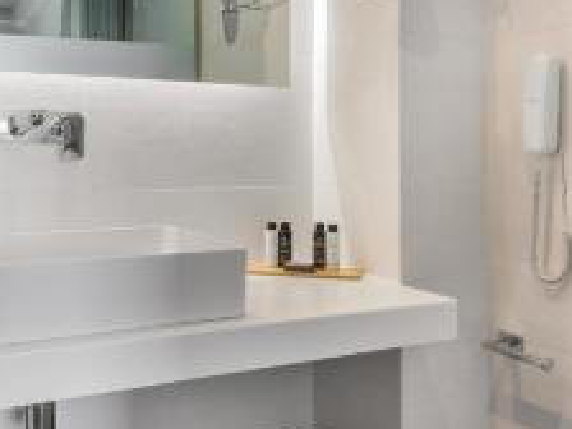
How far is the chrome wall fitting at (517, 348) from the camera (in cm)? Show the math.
Edges: (486, 339), (554, 365)
Physical size ~ 17.8 cm
Size in pixels = sqrt((554 - 486)**2 + (365 - 339)**2) = 73 px
Focal length ~ 620 px
Distance from the camera = focal length * physical size / size in pixels = 620 * 17.8 / 73 = 151.2 cm
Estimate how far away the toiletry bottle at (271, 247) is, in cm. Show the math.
Edges: (271, 220), (270, 268)
Physical size ~ 12.6 cm
Size in pixels = sqrt((271 - 270)**2 + (268 - 220)**2) = 48 px
Distance from the camera = focal length * physical size / size in pixels = 620 * 12.6 / 48 = 162.8 cm
